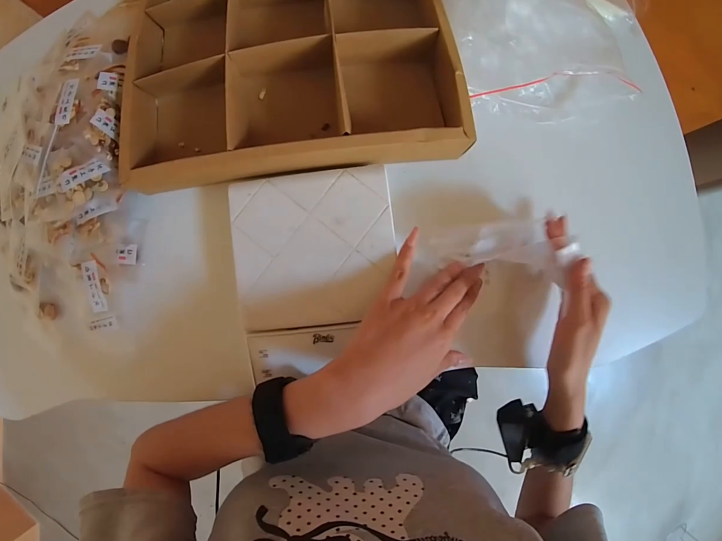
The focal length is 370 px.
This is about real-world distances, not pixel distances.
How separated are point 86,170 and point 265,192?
0.560 feet

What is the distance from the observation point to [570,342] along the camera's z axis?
24.7 cm

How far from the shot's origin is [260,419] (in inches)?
8.83

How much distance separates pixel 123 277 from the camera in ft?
0.96

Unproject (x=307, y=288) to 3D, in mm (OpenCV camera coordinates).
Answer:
(-42, 14, 284)

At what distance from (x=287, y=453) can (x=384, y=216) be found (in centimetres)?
19.0

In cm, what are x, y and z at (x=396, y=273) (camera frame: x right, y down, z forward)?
(2.7, 0.2, 27.4)

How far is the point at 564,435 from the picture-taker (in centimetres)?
26.7

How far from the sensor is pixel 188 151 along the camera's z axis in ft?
0.98

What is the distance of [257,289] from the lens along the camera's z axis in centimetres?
28.2

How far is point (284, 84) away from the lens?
0.988ft

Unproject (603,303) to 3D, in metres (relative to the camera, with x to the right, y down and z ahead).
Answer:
(0.196, 0.029, 0.245)

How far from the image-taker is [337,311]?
0.29 m

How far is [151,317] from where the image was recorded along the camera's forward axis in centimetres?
30.5

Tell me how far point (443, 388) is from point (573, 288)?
0.28 m

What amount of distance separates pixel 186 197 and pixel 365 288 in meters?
0.19

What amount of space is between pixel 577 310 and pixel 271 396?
0.768 ft

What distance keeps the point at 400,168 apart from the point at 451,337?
154 millimetres
